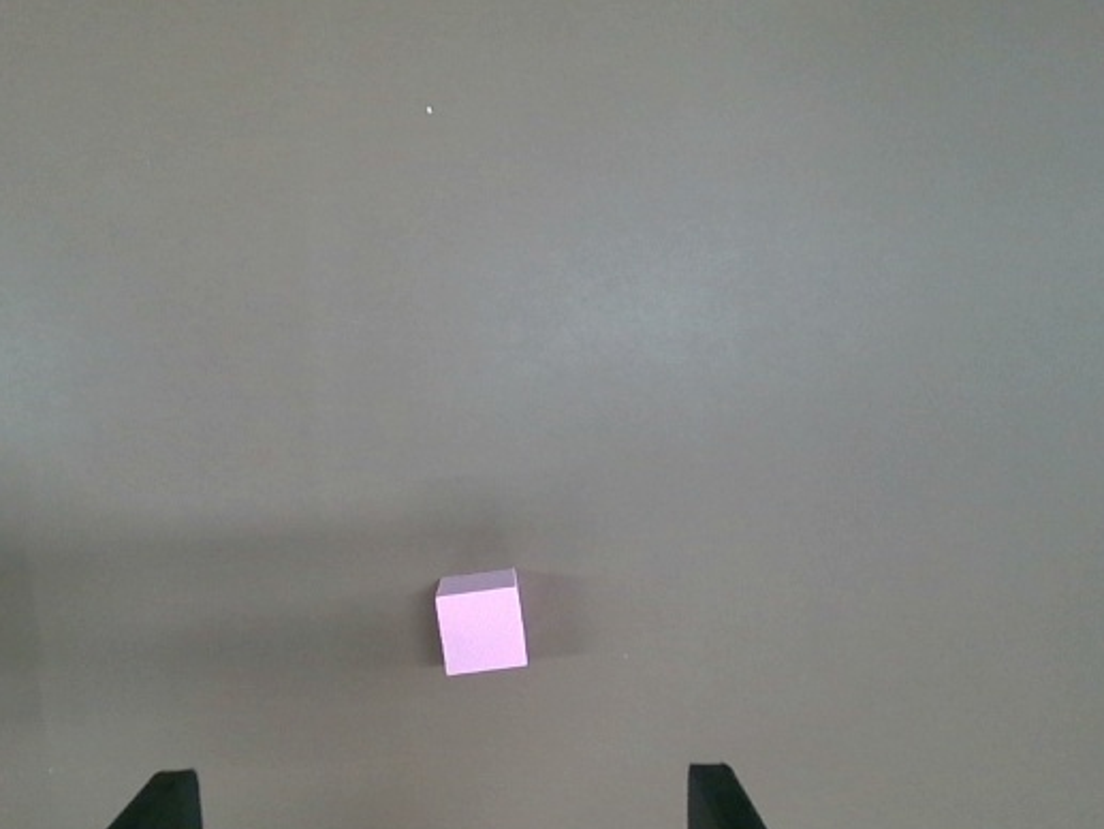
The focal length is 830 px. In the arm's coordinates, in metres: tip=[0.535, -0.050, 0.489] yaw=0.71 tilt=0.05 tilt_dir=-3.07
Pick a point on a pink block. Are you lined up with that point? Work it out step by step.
Pink block: pixel (483, 622)
Spot straight below the gripper: (505, 501)
Gap right in the image: about -0.016 m
Gap up in the image: about -0.083 m
Image right, in the arm's axes = (cos(yaw), sin(yaw)) = (cos(0.71), sin(0.71)) = (0.758, 0.652)
Image up, in the arm's axes = (-sin(yaw), cos(yaw)) = (-0.652, 0.758)
Move = gap right * image right + gap up * image up = -0.016 * (0.758, 0.652) + (-0.083) * (-0.652, 0.758) = (0.042, -0.073) m
Target = tip + move = (0.535, -0.050) + (0.042, -0.073) = (0.577, -0.123) m
Distance to move = sqrt(0.042^2 + (-0.073)^2) = 0.084 m
Lined up (within 0.02 m)? 0.084 >= 0.02, so no
